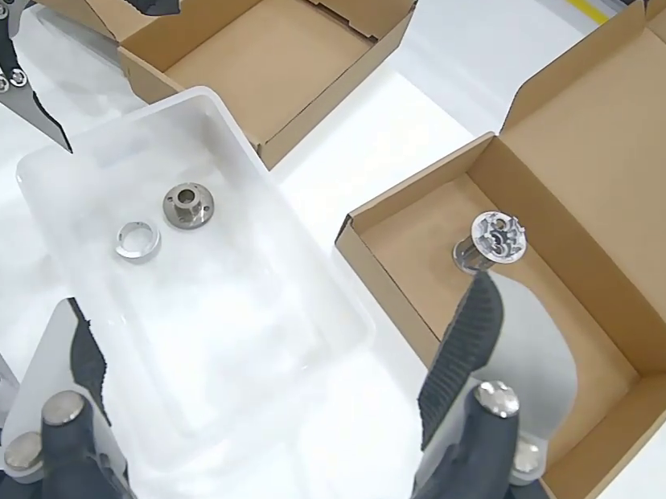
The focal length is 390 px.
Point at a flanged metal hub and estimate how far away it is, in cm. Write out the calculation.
Position in the image: (189, 206)
Opposite edges: (164, 214), (212, 198)
Size in pixels = sqrt((212 - 164)**2 + (214 - 198)**2) = 51 px
Physical size ~ 5.5 cm
Depth = focal length * physical size / size in pixels = 390 * 5.5 / 51 = 42.1 cm
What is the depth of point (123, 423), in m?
0.35
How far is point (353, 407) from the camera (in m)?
0.38
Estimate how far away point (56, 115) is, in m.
0.46
